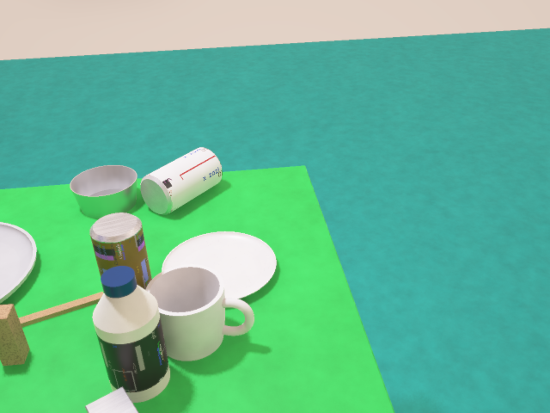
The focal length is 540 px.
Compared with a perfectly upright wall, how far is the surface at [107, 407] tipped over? 90 degrees.
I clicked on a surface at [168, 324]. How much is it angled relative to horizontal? 88 degrees.
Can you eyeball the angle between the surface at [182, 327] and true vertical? 2 degrees.
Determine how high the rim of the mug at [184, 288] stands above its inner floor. 6.6 cm.
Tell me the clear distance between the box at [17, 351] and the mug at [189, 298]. 13.7 cm.
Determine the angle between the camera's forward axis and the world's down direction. 58 degrees.
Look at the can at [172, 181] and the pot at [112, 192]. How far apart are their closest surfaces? 1.1 cm.
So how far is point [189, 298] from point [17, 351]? 18.6 cm.
